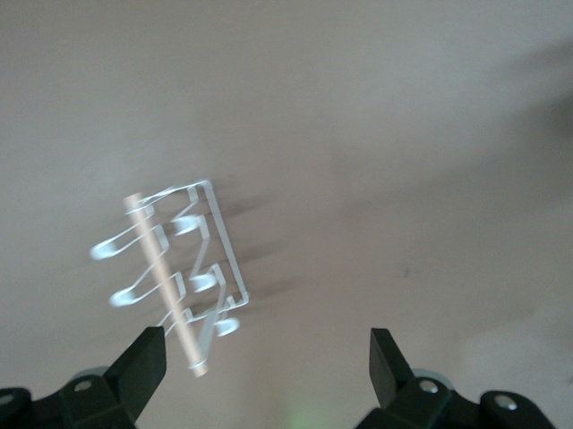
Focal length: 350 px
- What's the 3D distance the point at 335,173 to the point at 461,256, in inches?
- About 11.5 in.
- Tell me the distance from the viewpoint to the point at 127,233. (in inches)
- About 23.0 in.
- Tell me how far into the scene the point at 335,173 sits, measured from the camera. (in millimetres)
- About 601 mm.
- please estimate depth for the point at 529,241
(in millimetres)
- About 661 mm.
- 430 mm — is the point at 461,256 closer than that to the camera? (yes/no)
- No.
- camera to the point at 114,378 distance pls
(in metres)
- About 0.114 m.
